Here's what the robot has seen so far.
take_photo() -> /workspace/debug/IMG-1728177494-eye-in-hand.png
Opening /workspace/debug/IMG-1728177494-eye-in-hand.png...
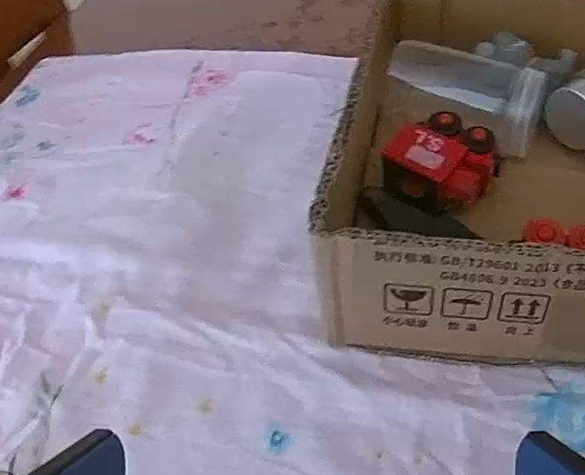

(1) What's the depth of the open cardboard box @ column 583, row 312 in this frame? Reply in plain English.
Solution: It's about 23.9cm away.
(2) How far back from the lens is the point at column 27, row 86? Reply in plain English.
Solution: The point at column 27, row 86 sits about 49.6cm away.
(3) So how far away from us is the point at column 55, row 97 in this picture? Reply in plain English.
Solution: It's 47.4cm away.
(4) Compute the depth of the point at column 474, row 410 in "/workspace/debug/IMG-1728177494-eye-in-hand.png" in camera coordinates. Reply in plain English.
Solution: Somewhere near 26.3cm.
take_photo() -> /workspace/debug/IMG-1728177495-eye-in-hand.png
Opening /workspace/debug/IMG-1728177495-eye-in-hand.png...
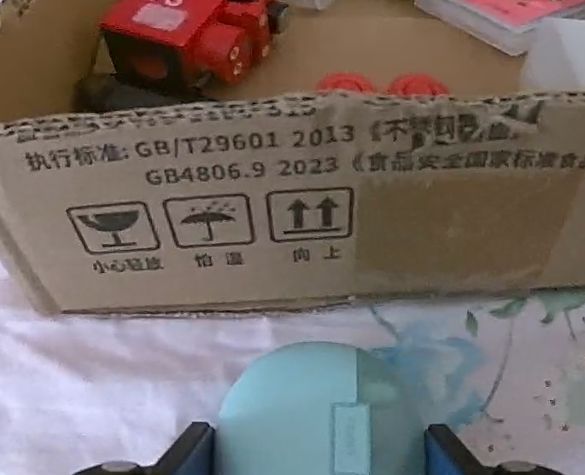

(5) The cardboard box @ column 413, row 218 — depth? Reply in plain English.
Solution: The cardboard box @ column 413, row 218 sits about 15.2cm away.
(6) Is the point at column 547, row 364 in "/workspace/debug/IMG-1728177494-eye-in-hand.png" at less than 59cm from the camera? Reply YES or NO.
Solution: YES
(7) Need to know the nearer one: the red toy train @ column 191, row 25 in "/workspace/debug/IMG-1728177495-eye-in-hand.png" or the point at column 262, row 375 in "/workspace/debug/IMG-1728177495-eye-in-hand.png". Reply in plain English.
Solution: The point at column 262, row 375 in "/workspace/debug/IMG-1728177495-eye-in-hand.png" is in front.
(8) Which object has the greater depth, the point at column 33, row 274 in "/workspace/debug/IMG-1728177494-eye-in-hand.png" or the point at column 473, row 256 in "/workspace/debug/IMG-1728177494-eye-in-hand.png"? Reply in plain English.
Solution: Looks like the point at column 33, row 274 in "/workspace/debug/IMG-1728177494-eye-in-hand.png".
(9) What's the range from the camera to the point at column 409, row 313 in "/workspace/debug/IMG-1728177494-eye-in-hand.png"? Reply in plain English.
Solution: 26.2cm, roughly.
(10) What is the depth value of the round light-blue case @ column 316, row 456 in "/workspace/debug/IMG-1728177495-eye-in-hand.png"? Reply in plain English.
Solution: I'd say 13.4cm.
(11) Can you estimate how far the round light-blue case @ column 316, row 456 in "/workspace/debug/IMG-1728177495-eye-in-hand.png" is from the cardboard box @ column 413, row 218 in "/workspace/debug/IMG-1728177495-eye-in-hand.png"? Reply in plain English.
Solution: About 6.1cm.
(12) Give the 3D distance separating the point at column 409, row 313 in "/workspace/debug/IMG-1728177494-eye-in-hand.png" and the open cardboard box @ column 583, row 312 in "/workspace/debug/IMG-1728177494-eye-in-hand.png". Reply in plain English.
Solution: That's roughly 7.4cm.
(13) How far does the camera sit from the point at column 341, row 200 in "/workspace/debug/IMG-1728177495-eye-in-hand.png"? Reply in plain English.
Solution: I'd estimate 14.6cm.
